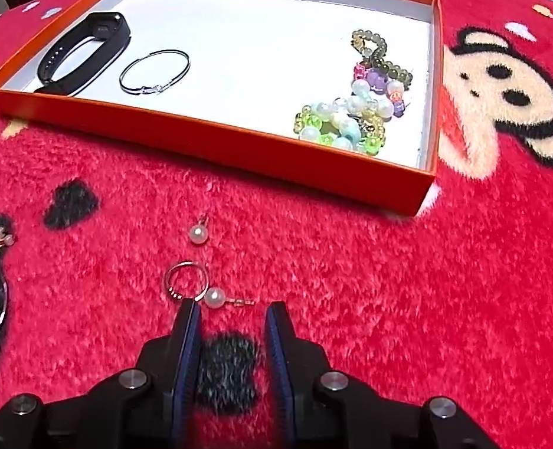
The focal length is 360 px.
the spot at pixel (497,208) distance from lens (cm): 14.6
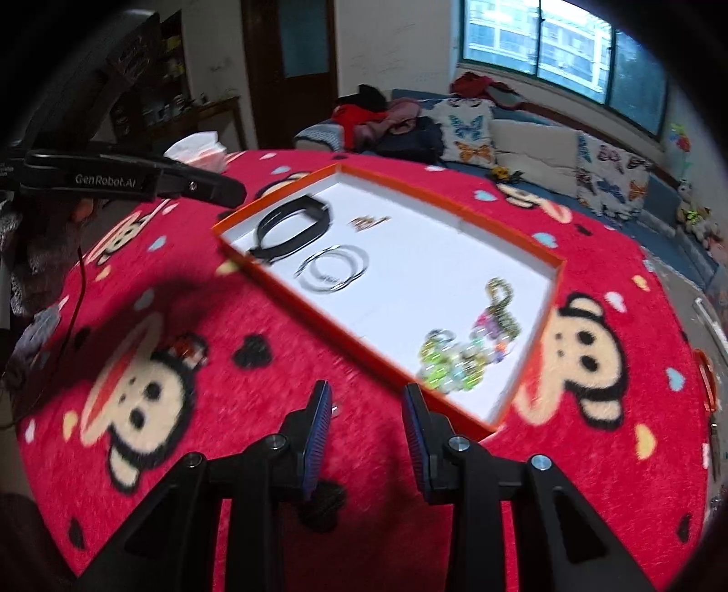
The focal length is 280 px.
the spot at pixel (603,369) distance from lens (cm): 16.7
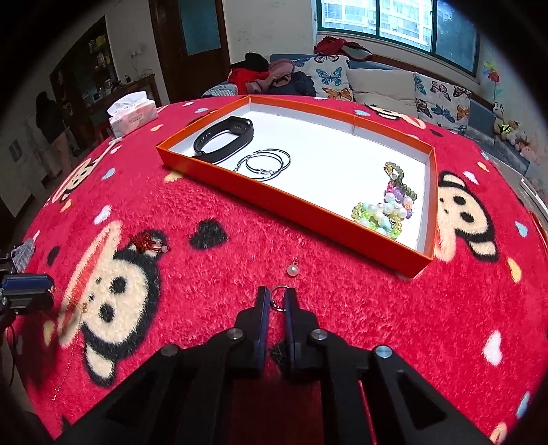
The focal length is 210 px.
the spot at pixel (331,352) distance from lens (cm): 6.9
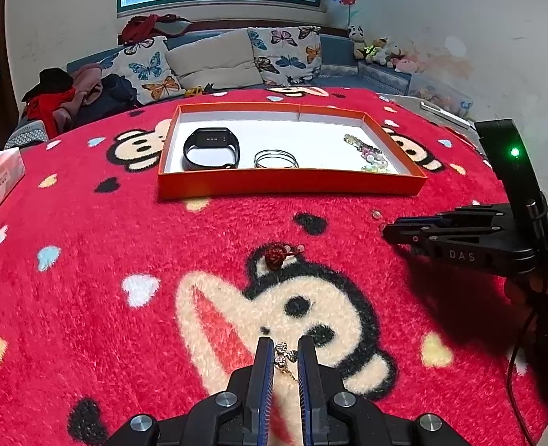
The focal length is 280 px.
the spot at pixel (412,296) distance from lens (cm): 20.3
